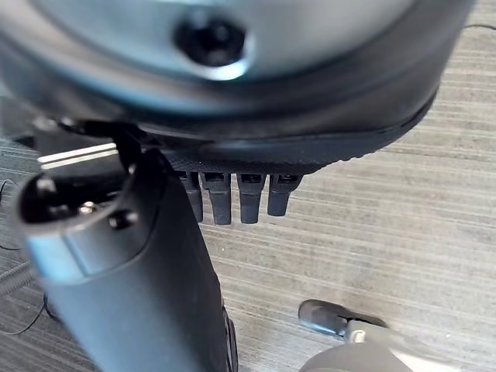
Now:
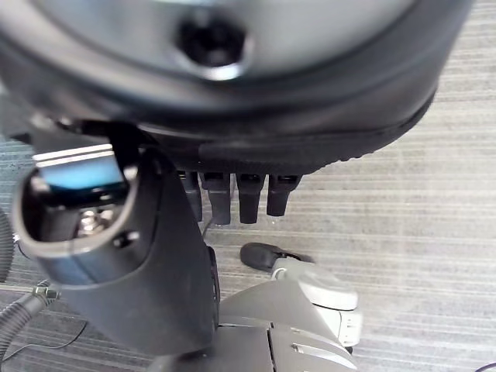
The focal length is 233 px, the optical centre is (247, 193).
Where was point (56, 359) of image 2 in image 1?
[12, 341]
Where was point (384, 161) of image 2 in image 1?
[337, 206]
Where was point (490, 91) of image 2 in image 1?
[460, 149]
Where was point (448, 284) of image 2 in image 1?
hidden
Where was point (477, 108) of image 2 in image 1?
[441, 166]
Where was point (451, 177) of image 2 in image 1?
[401, 233]
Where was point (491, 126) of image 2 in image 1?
[453, 187]
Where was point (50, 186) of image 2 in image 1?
moved
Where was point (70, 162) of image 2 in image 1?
moved
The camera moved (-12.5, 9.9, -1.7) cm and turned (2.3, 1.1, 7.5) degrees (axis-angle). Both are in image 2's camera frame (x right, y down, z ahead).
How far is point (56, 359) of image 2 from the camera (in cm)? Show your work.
Match in image 1: (12, 341)
Lens distortion: too large to triangulate
Estimated depth ≈ 78.6 cm
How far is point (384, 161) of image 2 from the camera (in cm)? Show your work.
Match in image 1: (337, 206)
Lens distortion: small
With the camera's turn undone = (337, 206) rotated by (-2.3, -1.1, -7.5) degrees = (334, 204)
Parallax in x = 334 - 384 = -50 px
Pixels from centre = 334 - 247 = 87 px
Depth = (focal length × move right - pixels from centre × move ahead) / parallax = (233 × (-12.5) - 87 × (-1.7)) / (-50) = (-2912.5 - (-147.9)) / (-50) = -2764.6 / (-50) = 55.3 cm
